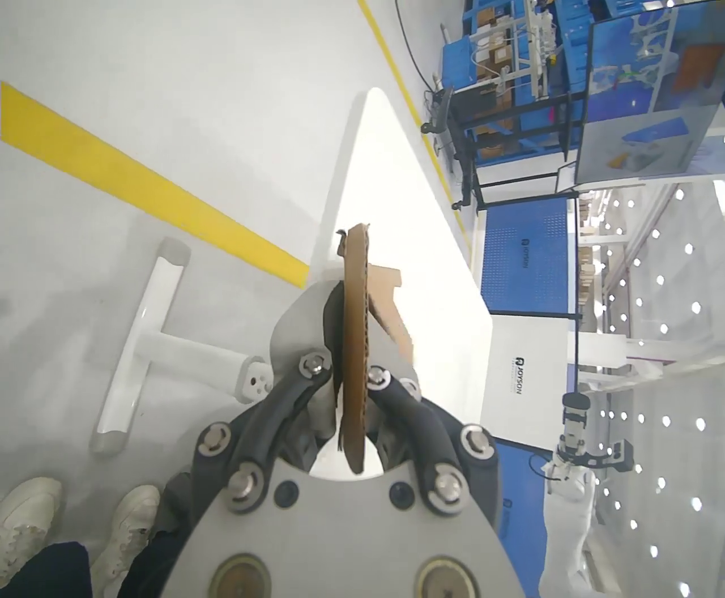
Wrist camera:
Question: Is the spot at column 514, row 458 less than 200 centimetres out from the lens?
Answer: no

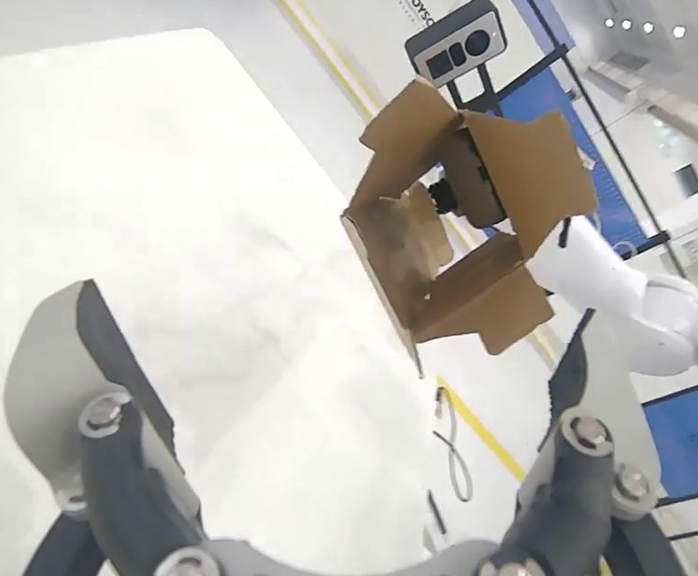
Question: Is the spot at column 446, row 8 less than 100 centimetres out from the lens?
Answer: no

